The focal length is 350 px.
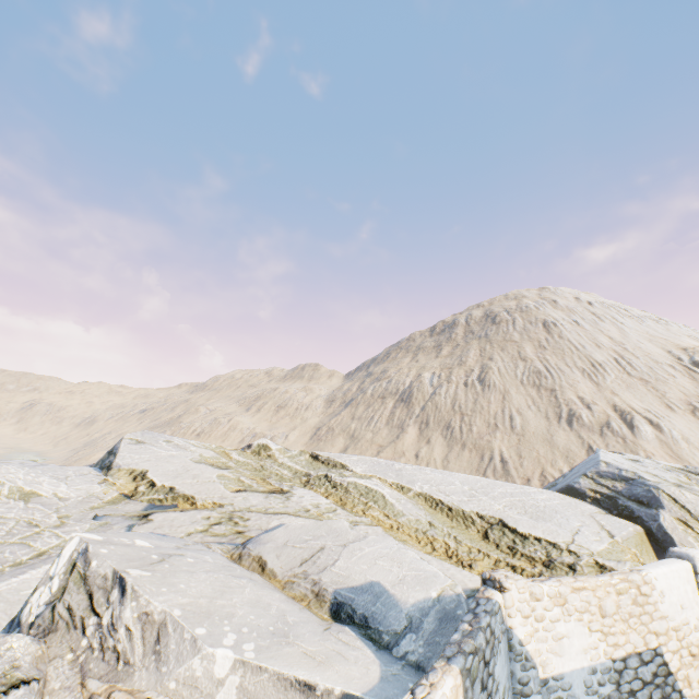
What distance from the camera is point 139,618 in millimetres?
4496

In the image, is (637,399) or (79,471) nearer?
(79,471)

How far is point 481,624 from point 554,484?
818 inches

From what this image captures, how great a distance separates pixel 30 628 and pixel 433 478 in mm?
12750

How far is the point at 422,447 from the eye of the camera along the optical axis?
163 feet

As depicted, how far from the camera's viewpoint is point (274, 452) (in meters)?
15.3

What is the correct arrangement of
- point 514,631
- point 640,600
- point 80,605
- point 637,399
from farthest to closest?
point 637,399, point 640,600, point 514,631, point 80,605

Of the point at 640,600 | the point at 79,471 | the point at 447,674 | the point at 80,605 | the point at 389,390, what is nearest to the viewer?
the point at 447,674

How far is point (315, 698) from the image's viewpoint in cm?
441

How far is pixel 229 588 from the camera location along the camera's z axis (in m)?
5.60

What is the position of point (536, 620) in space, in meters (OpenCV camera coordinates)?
(3.82, 5.54, 7.13)

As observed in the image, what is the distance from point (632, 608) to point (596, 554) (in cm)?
339

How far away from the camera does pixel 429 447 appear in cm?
4906

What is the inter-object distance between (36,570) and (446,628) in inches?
307

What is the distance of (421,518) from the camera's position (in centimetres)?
1223

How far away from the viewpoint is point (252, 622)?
5074mm

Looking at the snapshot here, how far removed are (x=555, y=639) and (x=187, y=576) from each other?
7386 mm

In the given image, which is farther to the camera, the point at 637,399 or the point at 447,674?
the point at 637,399

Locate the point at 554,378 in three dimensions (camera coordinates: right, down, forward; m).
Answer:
(31.68, 4.48, 54.06)

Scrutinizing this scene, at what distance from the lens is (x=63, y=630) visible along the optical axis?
457cm

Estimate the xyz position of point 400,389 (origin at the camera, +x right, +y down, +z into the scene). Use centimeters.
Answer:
(985, 773, 6781)

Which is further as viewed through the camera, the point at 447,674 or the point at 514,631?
the point at 514,631

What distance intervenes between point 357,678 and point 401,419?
179 ft
